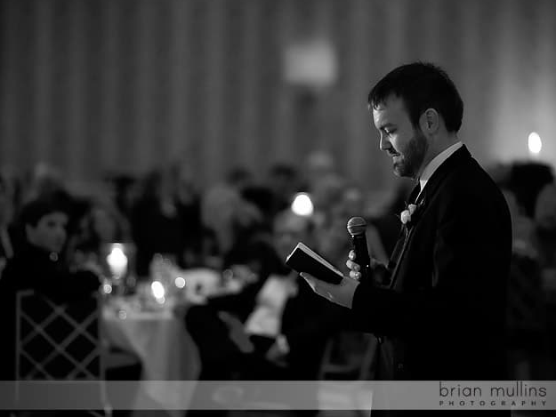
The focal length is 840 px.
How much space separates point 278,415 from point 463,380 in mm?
3405

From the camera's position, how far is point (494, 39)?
417 inches

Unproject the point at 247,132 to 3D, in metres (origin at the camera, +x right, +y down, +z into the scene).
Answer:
(-0.39, -0.96, 10.77)

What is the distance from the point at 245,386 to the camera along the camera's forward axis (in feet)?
13.8

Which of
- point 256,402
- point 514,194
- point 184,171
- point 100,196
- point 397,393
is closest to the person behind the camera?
point 397,393

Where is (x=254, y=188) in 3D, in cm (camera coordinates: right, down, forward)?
(-21, -18, 757)

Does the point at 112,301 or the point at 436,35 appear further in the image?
the point at 436,35

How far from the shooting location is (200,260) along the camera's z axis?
293 inches

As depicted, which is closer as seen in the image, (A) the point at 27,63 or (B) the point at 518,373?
(B) the point at 518,373

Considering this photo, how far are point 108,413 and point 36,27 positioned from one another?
810 cm

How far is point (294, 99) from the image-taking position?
35.3ft

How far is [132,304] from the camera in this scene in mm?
4777

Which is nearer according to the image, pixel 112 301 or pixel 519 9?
pixel 112 301

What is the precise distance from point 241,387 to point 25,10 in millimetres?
8012

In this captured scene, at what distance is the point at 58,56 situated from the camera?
10778mm

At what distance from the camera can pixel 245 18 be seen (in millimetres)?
10823

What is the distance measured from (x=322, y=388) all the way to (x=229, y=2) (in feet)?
24.8

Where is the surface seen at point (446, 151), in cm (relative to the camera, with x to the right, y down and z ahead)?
(37, -13, 186)

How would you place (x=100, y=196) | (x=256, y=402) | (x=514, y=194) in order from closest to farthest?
(x=256, y=402)
(x=514, y=194)
(x=100, y=196)

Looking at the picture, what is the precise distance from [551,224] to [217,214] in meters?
2.67

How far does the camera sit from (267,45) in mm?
10803

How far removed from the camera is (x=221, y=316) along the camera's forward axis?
473 centimetres

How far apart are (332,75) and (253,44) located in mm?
1081
